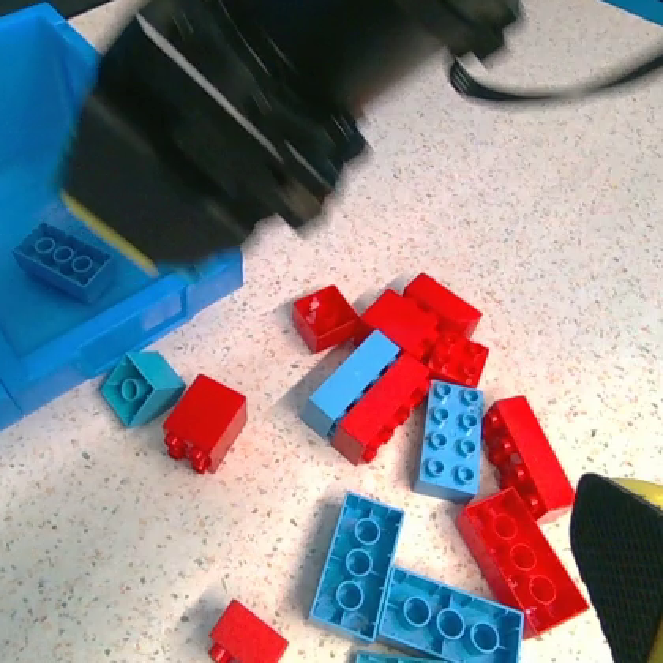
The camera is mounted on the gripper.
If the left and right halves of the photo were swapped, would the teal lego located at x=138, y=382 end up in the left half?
no
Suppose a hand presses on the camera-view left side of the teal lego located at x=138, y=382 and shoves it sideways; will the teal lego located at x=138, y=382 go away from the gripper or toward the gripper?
toward the gripper
